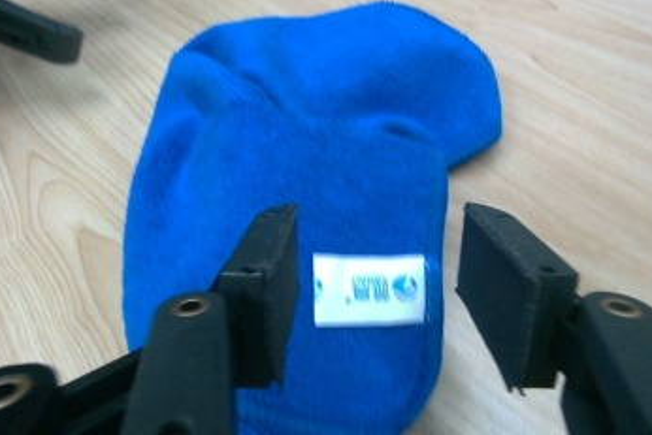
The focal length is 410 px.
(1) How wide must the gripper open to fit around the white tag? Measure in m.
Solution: 0.020 metres.
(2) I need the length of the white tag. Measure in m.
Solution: 0.034 metres.
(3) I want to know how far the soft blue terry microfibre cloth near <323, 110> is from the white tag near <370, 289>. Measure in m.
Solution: 0.094 metres.
